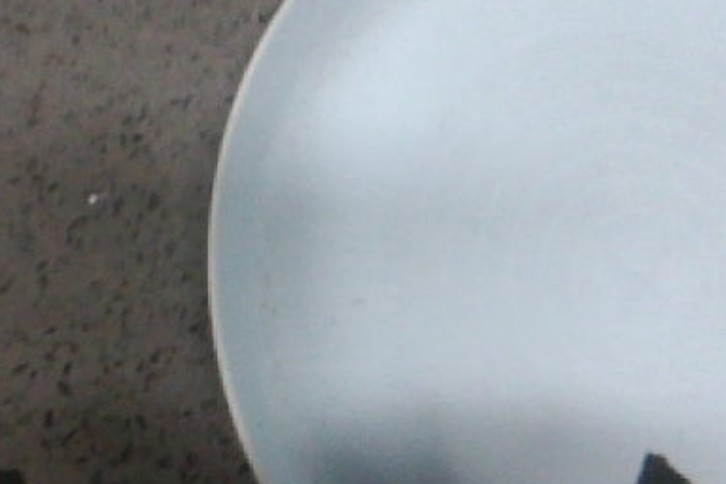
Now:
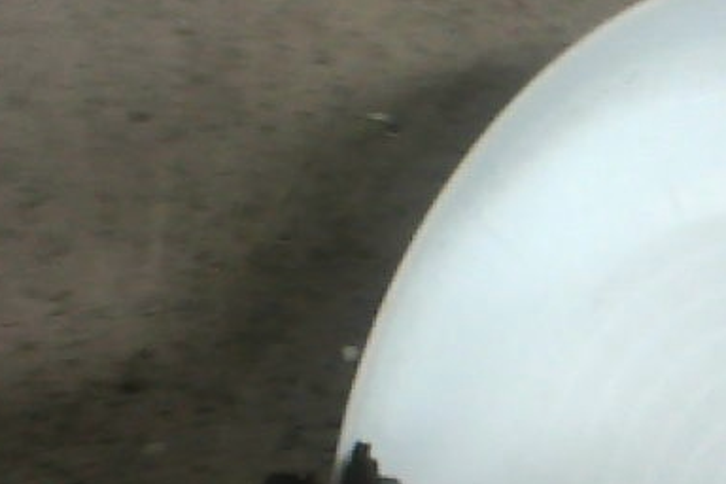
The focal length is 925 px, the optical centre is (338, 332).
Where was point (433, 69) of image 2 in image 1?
out of view
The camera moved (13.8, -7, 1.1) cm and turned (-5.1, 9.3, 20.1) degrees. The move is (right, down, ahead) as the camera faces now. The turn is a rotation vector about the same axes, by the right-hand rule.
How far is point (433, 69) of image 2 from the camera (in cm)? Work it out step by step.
In image 1: out of view, so can't triangulate
Depth by eye ≈ 24.8 cm
